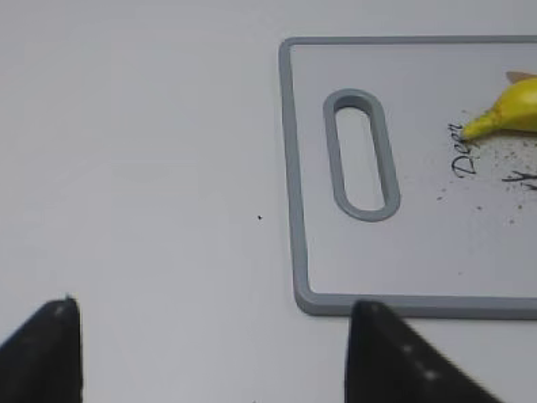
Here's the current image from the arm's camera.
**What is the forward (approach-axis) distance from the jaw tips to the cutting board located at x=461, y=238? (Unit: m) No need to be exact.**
Roughly 0.25 meters ahead of the tips.

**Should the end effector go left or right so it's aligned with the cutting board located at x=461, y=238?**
Right, no doubt.

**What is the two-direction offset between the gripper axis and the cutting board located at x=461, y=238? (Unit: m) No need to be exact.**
The gripper should go 0.15 meters to the right and 0.10 meters down.

